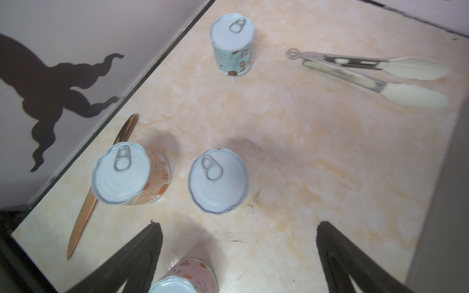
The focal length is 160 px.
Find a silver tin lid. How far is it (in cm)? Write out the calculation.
Location: (218, 176)
Edges: (205, 152), (231, 209)
Size in the image = √((231 − 205)² + (209 − 152)²) = 63 px
Physical size ≈ 7.2 cm
Distance from the camera = focal length × physical size ÷ size in the image = 160 × 7.2 ÷ 63 = 18.3 cm
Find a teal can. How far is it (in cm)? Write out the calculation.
Location: (232, 31)
Edges: (212, 44), (252, 44)
Size in the image = 252 − 212 = 40 px
Physical size ≈ 6.5 cm
Distance from the camera = focal length × physical size ÷ size in the image = 160 × 6.5 ÷ 40 = 26.0 cm
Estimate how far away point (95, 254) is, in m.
0.233
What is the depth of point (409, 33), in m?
0.326
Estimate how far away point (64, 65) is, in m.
0.264
